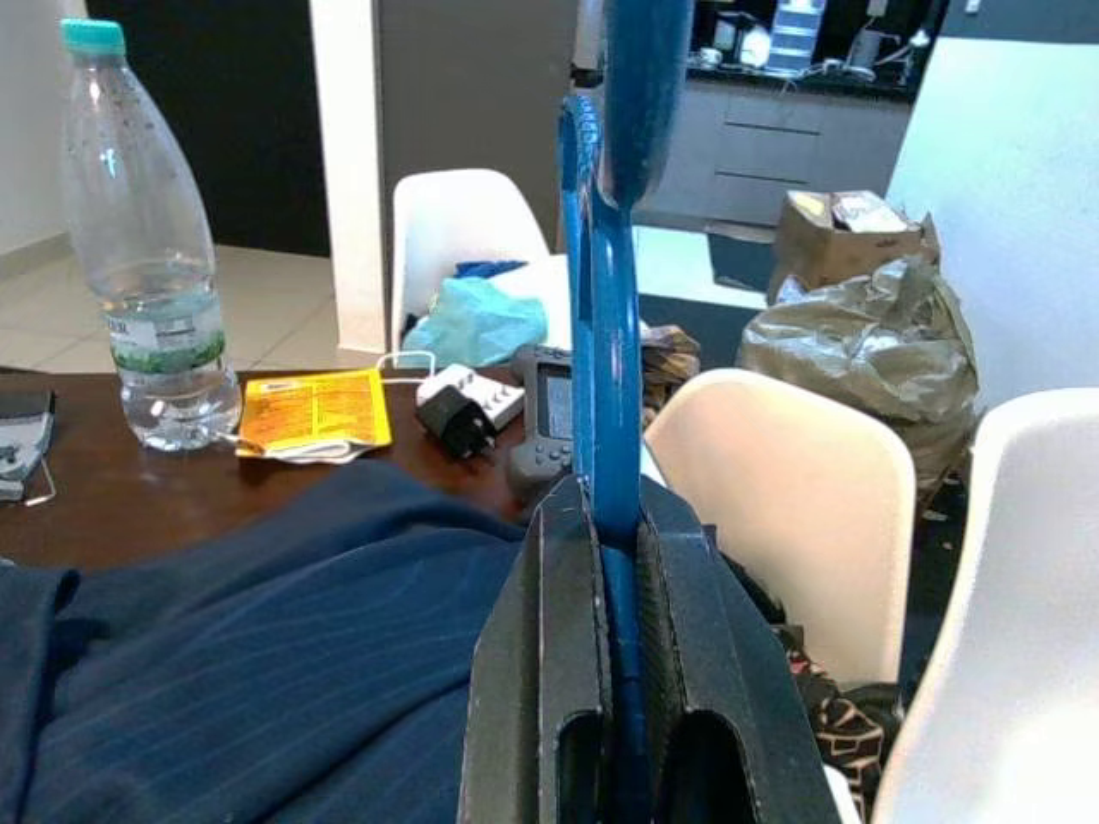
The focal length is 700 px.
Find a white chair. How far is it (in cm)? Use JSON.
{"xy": [782, 500], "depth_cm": 64.8}
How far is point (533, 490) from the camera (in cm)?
48.5
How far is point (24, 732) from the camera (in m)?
0.188
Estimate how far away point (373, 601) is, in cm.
25.7
